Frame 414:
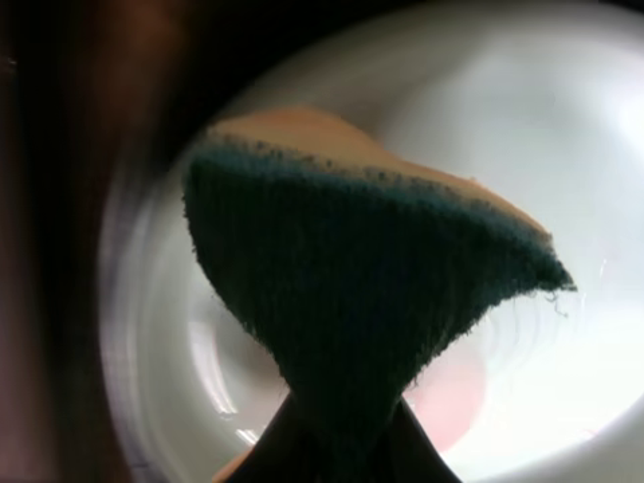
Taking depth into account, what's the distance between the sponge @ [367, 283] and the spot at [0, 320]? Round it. Around 0.13 m
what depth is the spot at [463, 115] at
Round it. Around 0.10 m
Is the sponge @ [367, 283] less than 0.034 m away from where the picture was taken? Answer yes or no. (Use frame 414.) No
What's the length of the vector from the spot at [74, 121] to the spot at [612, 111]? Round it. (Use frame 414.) Around 0.13 m
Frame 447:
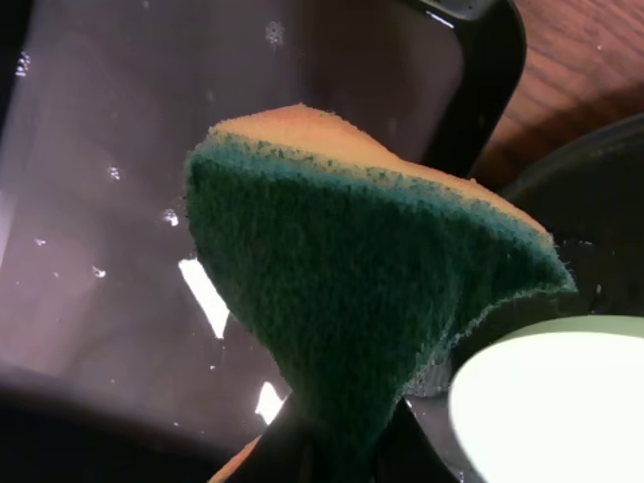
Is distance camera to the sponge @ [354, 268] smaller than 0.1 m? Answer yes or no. Yes
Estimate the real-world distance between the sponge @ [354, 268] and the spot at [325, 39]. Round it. Around 0.15 m
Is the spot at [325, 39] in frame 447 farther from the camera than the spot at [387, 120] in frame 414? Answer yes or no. Yes
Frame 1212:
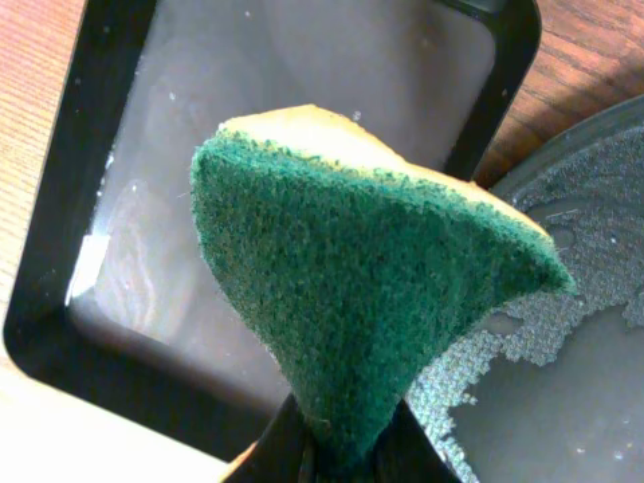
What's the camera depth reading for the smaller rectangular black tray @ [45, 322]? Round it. Around 0.26 m
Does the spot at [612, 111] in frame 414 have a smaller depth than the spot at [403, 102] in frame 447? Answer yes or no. Yes
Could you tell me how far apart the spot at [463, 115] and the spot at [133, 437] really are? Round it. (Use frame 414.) Around 0.14 m
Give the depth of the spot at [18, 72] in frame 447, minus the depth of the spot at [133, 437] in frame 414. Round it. 0.03 m
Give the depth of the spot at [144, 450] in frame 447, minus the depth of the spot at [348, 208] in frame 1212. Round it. 0.18 m
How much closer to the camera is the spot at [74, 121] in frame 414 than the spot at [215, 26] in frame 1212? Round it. 0.12 m
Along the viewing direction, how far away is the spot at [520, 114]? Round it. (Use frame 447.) Around 0.20 m
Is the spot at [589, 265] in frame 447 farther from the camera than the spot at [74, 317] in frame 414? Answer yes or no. Yes
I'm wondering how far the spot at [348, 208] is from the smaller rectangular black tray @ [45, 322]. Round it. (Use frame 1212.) Around 0.27 m
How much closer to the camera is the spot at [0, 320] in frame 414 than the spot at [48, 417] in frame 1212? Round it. 0.16 m
